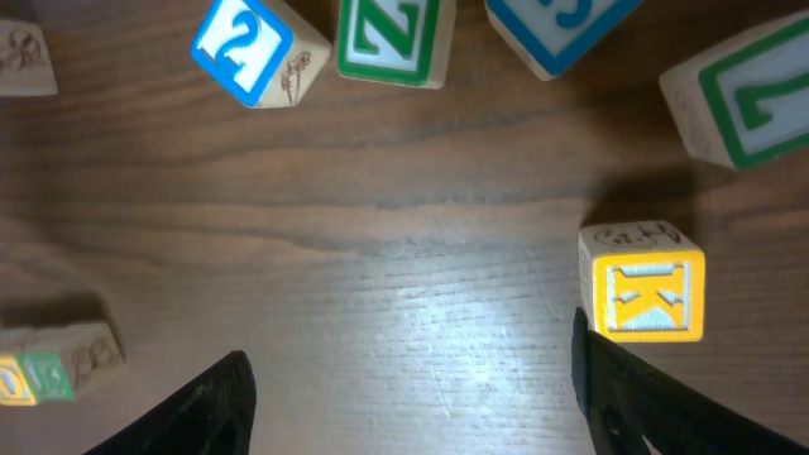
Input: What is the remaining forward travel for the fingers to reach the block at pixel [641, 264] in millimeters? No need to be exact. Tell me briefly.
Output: Close to 35 mm.
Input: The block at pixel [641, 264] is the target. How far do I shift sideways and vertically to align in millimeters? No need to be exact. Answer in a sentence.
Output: Shift it 72 mm to the right and 10 mm up.
